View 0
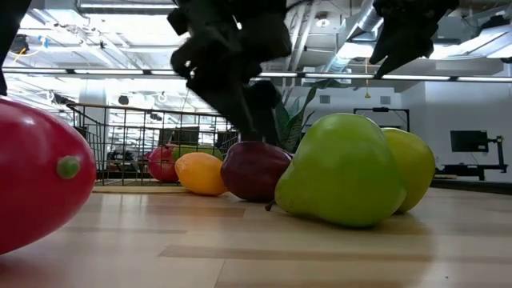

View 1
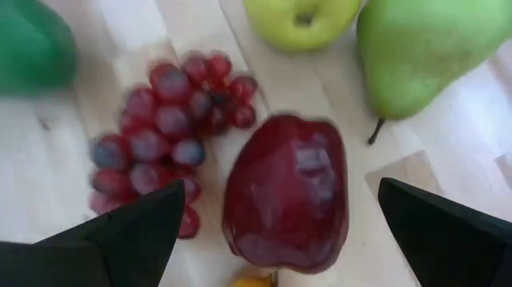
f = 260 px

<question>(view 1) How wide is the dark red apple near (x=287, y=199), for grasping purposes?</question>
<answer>The real width of the dark red apple near (x=287, y=199) is roughly 5.7 cm.</answer>
